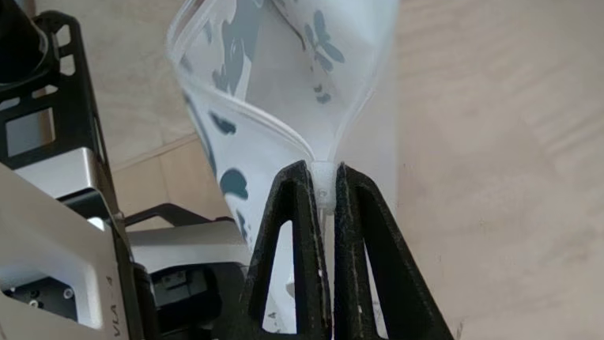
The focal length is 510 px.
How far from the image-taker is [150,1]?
1.700 meters

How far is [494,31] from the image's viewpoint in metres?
0.340

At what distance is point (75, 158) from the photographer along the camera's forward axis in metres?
0.559

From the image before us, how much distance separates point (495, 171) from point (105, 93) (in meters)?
1.476

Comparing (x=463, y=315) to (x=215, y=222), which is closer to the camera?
(x=463, y=315)

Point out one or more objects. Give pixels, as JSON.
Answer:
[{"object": "bag", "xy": [285, 62]}]

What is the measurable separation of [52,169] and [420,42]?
424 millimetres

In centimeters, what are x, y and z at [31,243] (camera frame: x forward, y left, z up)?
(39.1, 21.6, -5.8)

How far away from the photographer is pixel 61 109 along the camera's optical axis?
0.608 metres

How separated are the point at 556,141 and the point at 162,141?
1.241 metres

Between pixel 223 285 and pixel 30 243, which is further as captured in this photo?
pixel 223 285

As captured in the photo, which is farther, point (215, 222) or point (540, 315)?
point (215, 222)

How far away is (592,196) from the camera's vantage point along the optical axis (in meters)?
0.278

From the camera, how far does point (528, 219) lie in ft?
0.912

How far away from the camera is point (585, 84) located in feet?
1.019

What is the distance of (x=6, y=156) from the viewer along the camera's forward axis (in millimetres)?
592

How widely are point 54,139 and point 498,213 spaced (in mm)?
503

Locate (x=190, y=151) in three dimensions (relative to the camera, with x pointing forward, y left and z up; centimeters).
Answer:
(137.1, 30.2, 4.9)
